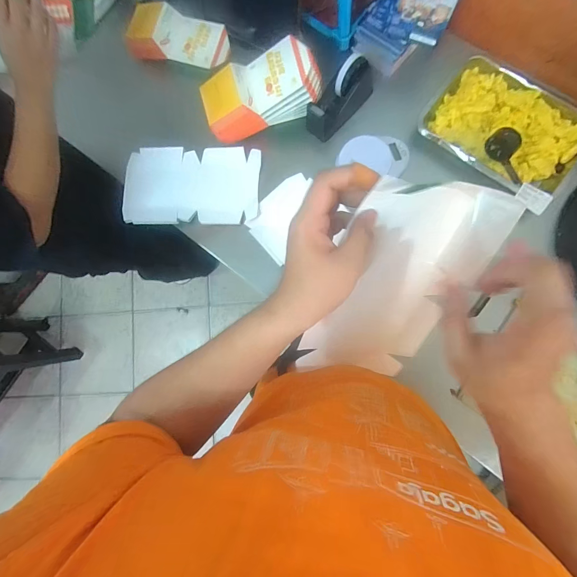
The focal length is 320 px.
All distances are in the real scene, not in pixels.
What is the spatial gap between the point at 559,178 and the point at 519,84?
20.7 cm

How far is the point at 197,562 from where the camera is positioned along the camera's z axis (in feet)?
0.550

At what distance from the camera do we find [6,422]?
1.677 m

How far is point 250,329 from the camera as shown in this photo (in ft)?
1.041

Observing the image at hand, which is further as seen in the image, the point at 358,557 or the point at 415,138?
the point at 415,138

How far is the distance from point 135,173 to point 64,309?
4.303 feet

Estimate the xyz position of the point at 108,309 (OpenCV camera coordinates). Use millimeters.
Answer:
(-930, 110, 1664)

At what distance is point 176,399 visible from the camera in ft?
1.088

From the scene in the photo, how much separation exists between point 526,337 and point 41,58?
2.432ft

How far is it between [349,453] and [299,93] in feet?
2.107

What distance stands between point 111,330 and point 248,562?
5.664ft

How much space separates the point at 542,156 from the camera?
0.629 m

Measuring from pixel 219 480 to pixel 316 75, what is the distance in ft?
2.372

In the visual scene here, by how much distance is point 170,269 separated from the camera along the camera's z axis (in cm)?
122.9

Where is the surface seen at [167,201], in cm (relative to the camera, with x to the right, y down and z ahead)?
(-28.0, -20.2, 74.6)

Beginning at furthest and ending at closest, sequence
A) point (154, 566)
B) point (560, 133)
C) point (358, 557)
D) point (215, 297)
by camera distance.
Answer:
point (215, 297)
point (560, 133)
point (358, 557)
point (154, 566)

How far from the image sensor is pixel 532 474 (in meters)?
0.279

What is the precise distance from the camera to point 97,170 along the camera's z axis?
2.782 ft

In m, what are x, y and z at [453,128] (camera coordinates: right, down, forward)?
(0.337, -0.328, 0.660)

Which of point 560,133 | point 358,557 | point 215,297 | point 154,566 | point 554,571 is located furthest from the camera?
point 215,297

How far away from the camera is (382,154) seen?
2.162 ft

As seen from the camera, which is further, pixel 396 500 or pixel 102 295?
pixel 102 295

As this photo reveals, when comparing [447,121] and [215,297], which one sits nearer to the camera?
[447,121]
